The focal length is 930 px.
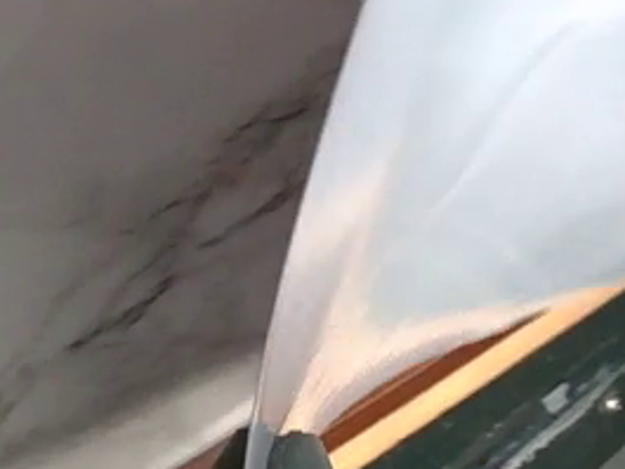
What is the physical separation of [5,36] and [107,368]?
0.272 ft

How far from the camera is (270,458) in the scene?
0.12m

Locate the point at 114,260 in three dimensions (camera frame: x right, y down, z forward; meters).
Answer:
(-0.046, 0.006, 0.215)

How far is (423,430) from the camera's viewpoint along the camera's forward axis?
33.6 centimetres

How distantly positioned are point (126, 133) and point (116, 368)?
5.9cm

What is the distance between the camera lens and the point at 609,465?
0.46m

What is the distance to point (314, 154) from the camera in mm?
244

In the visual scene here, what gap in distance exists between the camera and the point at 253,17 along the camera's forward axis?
217 mm

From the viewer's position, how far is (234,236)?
0.24 m

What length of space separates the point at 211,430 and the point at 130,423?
0.093 ft

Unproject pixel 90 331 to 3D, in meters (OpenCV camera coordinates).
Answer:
(-0.052, 0.023, 0.216)

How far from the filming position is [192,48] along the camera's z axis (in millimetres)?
209

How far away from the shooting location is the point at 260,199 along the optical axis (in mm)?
238

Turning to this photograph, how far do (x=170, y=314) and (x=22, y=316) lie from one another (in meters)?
0.04

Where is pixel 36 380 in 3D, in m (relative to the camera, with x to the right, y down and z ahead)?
(-0.064, 0.034, 0.211)

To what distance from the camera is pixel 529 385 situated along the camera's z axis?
0.38m
